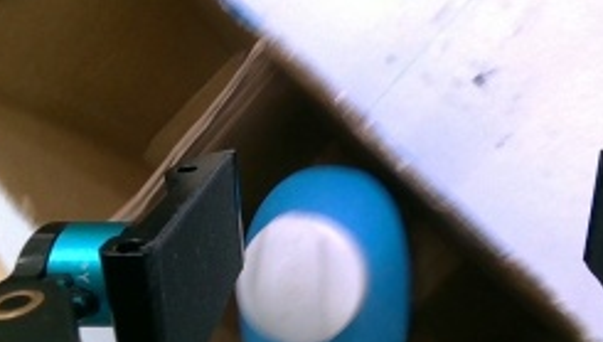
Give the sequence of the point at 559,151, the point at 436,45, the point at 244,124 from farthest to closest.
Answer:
1. the point at 436,45
2. the point at 559,151
3. the point at 244,124

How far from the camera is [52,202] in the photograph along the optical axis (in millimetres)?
202

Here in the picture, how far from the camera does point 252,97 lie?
0.649ft

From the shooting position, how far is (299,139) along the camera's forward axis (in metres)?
0.294

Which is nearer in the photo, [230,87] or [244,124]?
[230,87]

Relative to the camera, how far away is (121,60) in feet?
0.950

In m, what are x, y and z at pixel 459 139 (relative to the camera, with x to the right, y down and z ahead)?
(0.097, -0.020, 0.318)

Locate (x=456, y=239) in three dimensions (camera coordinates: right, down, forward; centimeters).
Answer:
(8.9, 4.0, 29.8)

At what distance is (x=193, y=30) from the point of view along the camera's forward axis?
1.027 ft

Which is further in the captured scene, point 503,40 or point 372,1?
point 372,1

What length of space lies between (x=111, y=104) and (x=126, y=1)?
67 mm

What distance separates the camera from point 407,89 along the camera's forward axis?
33.1 centimetres

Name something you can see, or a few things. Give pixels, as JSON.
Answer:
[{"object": "white cap", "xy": [301, 279]}]

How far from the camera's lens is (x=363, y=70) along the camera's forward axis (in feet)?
1.115

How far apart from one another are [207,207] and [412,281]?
239 mm

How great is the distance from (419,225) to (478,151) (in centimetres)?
5.8

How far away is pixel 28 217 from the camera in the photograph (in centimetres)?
18.1

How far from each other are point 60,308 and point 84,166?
208 mm
